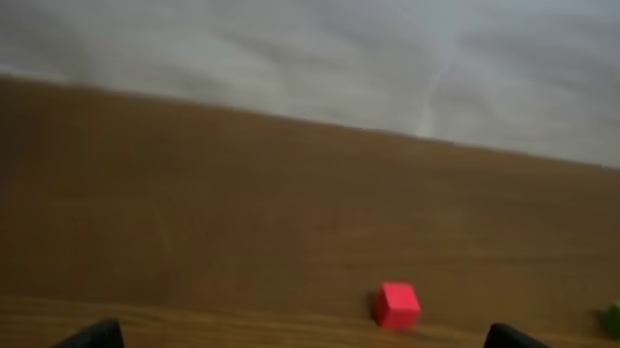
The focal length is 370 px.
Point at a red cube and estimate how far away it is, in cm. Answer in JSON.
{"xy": [397, 304], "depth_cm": 29.8}
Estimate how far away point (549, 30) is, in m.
0.551
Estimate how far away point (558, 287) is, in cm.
39.1
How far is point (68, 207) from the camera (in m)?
0.359
